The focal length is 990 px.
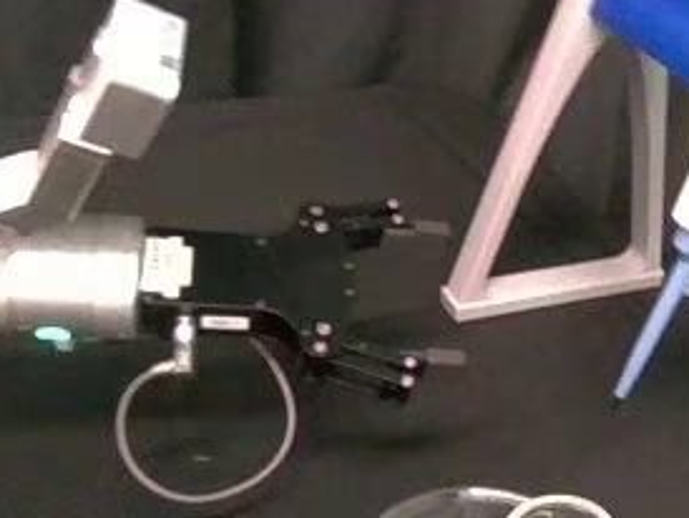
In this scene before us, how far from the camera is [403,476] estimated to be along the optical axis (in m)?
0.53

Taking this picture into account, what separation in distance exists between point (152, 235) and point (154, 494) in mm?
133

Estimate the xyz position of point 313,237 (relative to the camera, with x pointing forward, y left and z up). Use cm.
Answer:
(49.1, 1.4, 1.0)

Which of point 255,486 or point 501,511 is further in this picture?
point 255,486

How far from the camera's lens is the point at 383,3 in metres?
0.90

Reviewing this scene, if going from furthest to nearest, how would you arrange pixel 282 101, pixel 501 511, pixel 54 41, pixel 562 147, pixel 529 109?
pixel 562 147
pixel 282 101
pixel 54 41
pixel 529 109
pixel 501 511

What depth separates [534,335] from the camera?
0.63m

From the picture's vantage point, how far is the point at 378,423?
55.9cm

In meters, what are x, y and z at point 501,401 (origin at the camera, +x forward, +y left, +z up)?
(0.582, -0.094, -0.085)

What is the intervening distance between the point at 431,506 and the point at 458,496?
0.036ft

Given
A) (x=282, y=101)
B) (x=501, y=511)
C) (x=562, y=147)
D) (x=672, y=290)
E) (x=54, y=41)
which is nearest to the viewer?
(x=501, y=511)

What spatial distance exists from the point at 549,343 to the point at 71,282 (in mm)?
314

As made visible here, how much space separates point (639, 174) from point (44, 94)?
1.611ft

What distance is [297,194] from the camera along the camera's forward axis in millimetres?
768

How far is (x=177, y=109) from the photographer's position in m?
0.87

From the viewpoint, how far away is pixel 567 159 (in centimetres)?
99.7

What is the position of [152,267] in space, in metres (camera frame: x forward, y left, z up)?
(0.459, 0.085, -0.004)

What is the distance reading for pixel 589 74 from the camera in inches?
37.46

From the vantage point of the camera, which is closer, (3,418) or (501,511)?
(501,511)

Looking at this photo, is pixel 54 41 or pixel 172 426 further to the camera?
pixel 54 41

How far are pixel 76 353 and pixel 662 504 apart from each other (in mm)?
343

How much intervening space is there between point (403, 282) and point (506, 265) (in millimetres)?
81

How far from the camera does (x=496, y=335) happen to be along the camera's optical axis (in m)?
0.63
